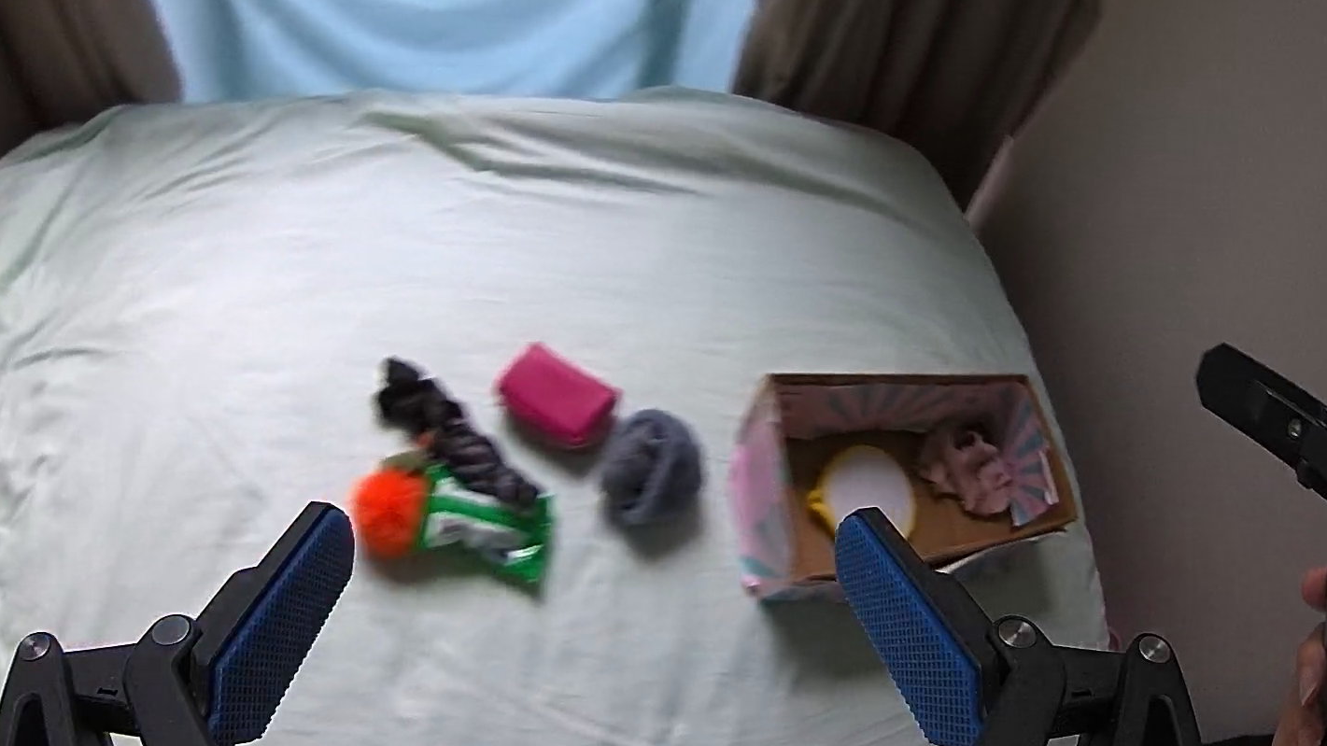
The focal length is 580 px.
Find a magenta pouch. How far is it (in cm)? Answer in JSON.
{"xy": [558, 397], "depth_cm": 51.0}
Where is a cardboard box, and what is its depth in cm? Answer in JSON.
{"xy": [759, 499], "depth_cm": 43.9}
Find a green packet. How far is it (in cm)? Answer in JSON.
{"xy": [494, 527], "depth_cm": 43.8}
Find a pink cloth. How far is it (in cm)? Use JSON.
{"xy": [974, 476], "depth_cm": 48.8}
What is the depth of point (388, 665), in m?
0.39
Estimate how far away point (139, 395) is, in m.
0.49
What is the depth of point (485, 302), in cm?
60.8
